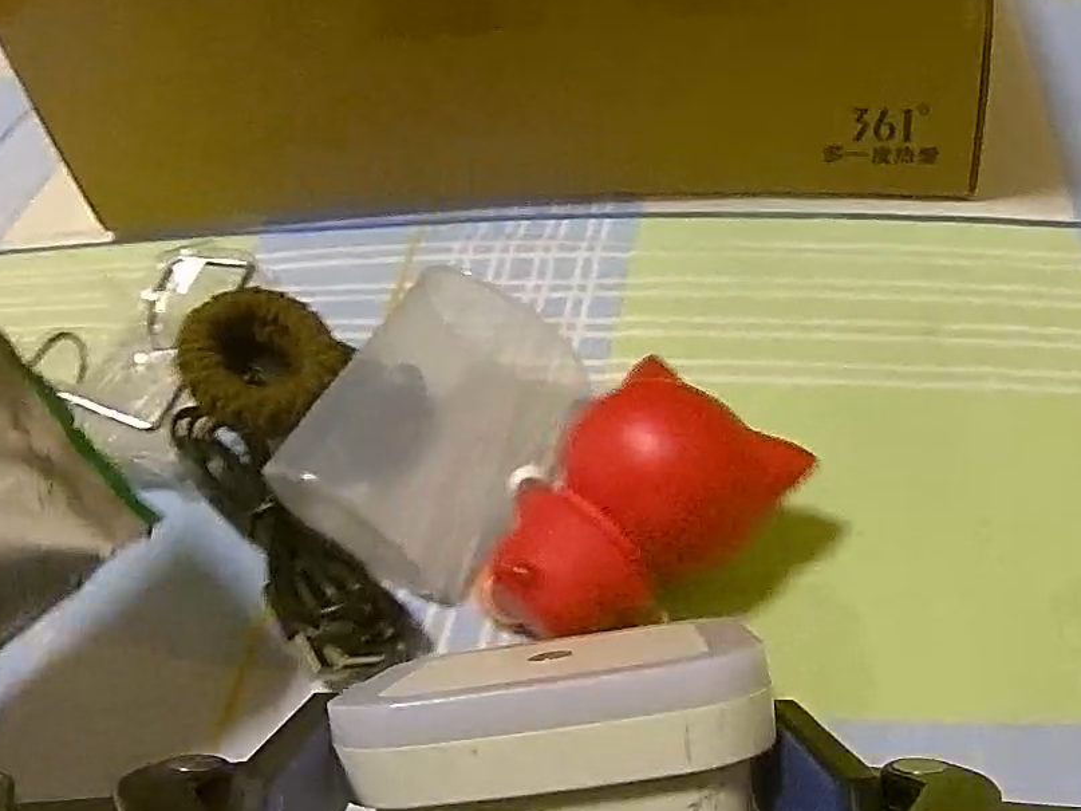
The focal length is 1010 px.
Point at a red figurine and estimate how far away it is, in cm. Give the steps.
Location: (665, 487)
Edges: (524, 629), (726, 407)
Size in pixels = sqrt((726 - 524)^2 + (629 - 407)^2) = 300 px
Actual size ≈ 6.4 cm
Depth = focal length * actual size / size in pixels = 1010 * 6.4 / 300 = 21.5 cm
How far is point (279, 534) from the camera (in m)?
0.241
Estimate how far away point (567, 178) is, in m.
0.327
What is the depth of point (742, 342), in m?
0.282
